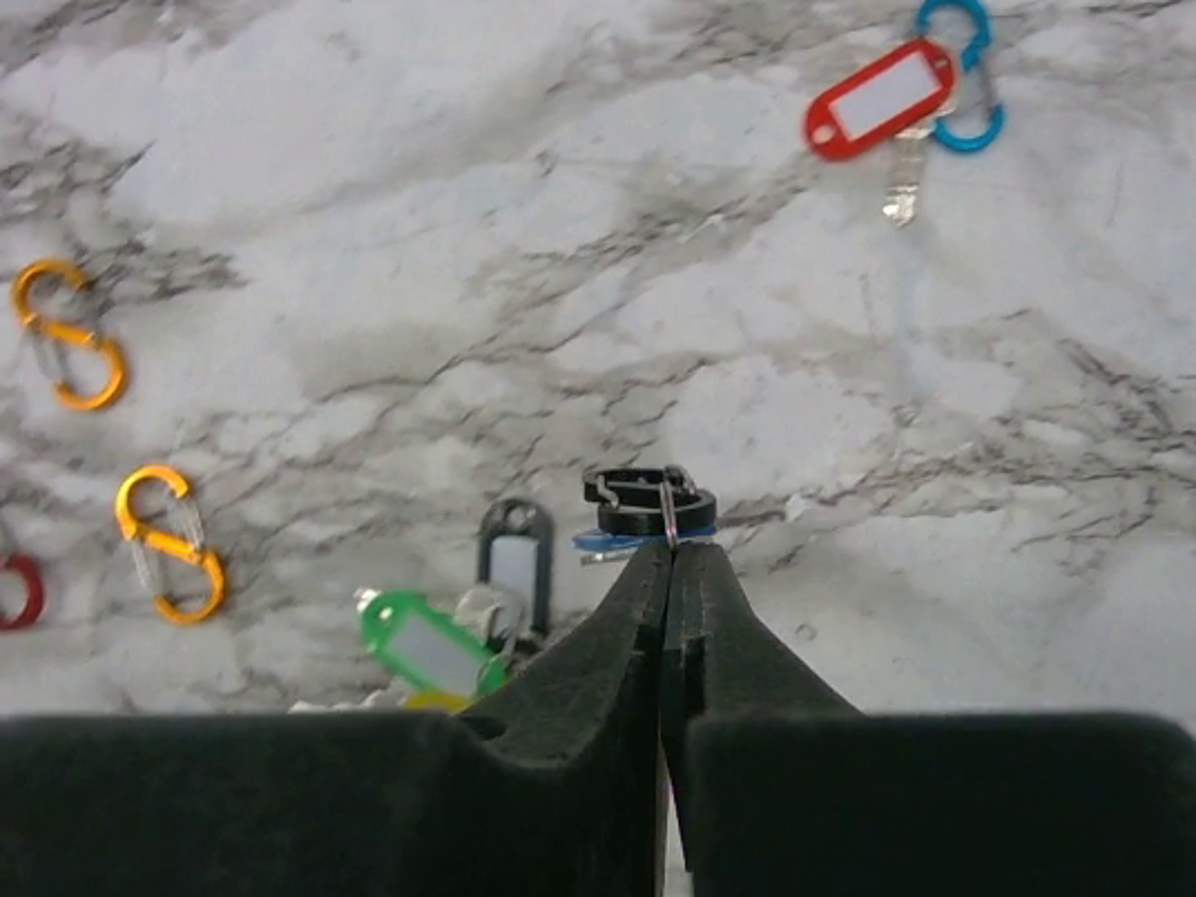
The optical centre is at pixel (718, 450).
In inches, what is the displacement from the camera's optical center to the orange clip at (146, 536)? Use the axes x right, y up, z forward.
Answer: (-6.9, -1.0, 10.5)
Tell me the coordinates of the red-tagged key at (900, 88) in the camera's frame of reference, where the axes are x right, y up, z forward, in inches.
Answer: (2.2, 4.3, 10.4)
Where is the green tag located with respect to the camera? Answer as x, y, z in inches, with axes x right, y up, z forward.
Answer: (-3.6, -2.2, 10.2)
